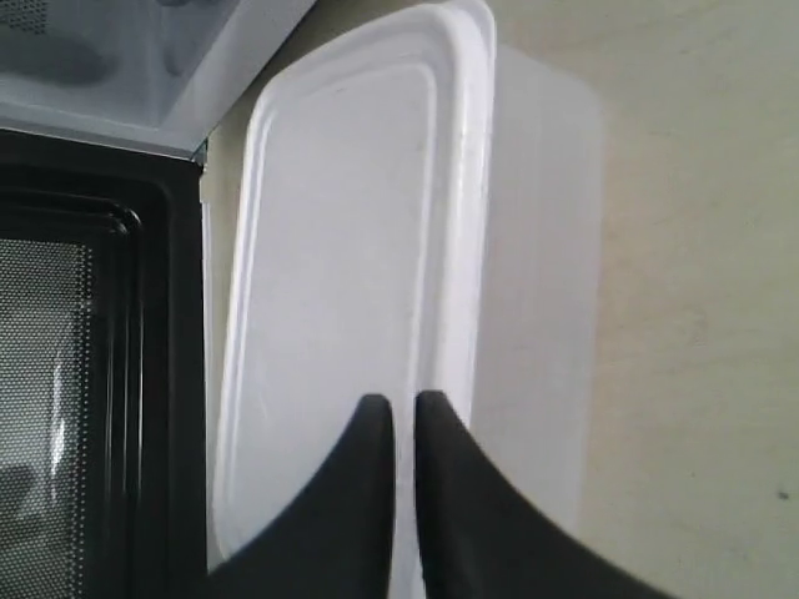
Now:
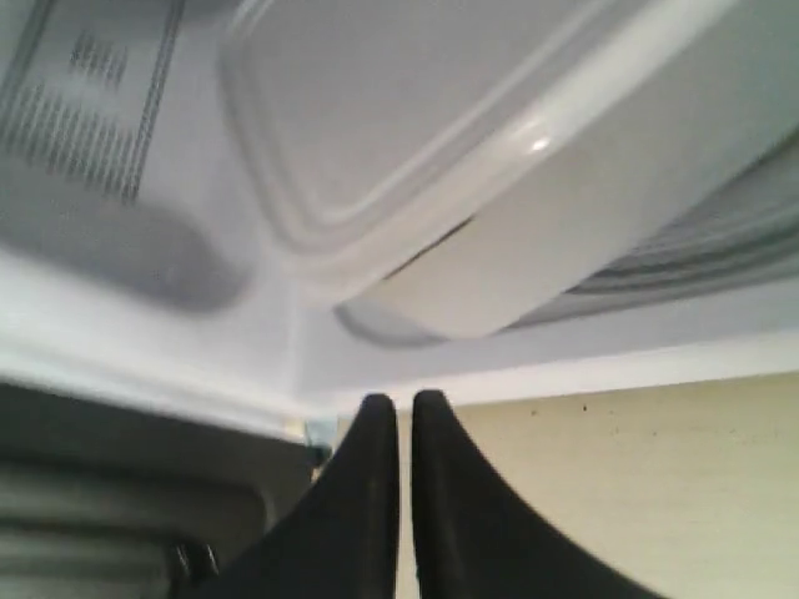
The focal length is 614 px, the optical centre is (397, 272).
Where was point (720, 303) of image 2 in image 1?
out of view
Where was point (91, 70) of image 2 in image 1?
out of view
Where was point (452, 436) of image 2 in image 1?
on the gripper
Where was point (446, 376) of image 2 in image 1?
[201, 79]
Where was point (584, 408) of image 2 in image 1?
hidden
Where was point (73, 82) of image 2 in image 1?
out of view
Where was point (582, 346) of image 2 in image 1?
[228, 27]
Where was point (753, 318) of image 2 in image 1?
out of view
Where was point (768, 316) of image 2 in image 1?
out of view
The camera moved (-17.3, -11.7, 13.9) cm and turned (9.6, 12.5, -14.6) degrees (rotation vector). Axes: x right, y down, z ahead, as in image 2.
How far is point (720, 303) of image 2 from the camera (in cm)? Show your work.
Match in image 1: out of view, so can't triangulate
Depth by eye ≈ 15.2 cm
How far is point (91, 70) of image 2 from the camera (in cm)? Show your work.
Match in image 1: out of view, so can't triangulate
Depth by eye ≈ 22.6 cm
